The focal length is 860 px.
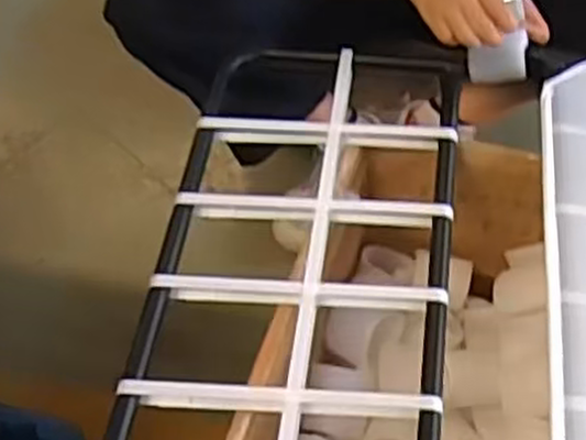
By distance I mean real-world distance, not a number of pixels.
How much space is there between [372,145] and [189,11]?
0.279 metres

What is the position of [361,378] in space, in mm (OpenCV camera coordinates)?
(70, 160, 856)

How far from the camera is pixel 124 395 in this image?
71.2cm

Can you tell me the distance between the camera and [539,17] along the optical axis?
0.964m

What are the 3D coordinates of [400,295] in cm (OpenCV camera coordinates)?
(9.8, 6.8, 76.3)

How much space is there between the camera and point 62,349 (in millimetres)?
1109

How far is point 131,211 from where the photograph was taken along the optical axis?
4.244ft

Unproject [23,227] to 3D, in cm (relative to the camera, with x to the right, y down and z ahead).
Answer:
(-37.5, 1.2, 127.5)

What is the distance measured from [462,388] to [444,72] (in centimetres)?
34.4

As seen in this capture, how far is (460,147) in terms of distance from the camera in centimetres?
88.6

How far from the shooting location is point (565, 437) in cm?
63.0

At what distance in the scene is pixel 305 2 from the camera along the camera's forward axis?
1.121m

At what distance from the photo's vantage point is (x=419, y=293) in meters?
0.757

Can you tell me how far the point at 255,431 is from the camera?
2.372 ft

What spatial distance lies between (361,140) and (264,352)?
0.255m
